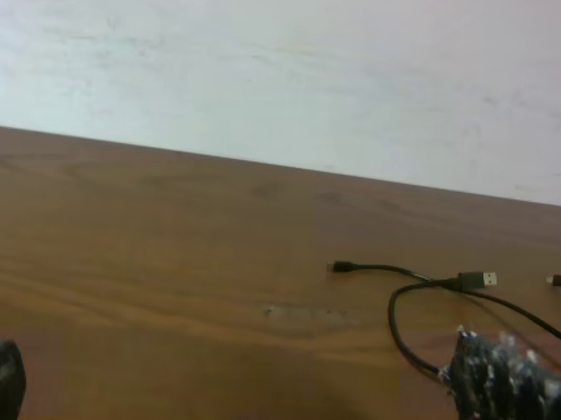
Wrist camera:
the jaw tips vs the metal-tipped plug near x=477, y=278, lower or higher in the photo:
Lower.
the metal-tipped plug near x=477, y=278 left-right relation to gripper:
Right.
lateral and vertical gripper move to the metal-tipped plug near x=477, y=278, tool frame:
Right 9.4 inches and down 5.6 inches.
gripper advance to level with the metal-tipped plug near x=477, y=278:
11.0 inches.
